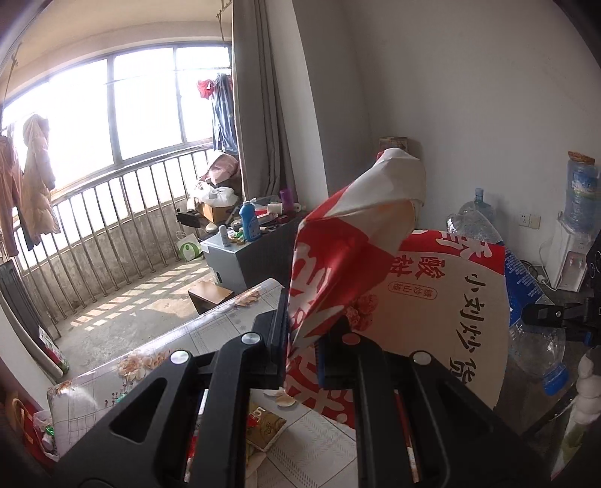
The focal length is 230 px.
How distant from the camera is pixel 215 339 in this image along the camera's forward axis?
411 mm

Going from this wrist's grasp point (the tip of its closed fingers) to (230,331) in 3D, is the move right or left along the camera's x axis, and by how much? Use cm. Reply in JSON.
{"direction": "left", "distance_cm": 14.7}

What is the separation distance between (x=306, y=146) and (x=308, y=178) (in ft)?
0.67

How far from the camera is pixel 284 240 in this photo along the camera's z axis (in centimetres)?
126.4

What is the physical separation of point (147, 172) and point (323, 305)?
2.34 meters

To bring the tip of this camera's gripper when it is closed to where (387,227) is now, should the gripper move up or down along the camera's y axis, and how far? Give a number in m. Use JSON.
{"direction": "up", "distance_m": 0.039}

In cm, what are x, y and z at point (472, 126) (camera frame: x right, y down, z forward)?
(108.0, -71.8, 104.1)

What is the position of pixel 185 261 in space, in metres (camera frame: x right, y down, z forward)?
(-1.164, 0.219, 2.080)

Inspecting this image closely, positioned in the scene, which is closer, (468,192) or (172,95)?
(468,192)

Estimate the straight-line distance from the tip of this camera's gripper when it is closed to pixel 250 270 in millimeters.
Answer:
1003

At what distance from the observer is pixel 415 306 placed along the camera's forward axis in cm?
12.2

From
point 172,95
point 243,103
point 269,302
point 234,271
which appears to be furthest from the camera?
point 172,95

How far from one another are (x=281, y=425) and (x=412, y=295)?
0.24 metres

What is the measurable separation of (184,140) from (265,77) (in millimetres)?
1370

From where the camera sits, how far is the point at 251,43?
3.607 ft

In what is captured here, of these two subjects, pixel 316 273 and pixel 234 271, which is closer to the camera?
pixel 316 273

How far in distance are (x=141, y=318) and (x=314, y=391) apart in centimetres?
169.7

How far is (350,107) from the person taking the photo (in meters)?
1.38

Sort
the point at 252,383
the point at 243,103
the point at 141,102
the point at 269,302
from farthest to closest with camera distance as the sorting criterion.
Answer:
the point at 141,102 → the point at 243,103 → the point at 269,302 → the point at 252,383

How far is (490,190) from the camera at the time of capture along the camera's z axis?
1.11 m

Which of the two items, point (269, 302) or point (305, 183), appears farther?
point (305, 183)

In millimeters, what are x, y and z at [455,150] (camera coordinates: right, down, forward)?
(1009, -585, 1196)

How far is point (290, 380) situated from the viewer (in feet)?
0.35

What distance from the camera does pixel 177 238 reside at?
6.945ft

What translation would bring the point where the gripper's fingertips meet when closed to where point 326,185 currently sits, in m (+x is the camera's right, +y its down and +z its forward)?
(0.143, -0.355, 1.216)

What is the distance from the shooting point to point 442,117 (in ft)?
3.82
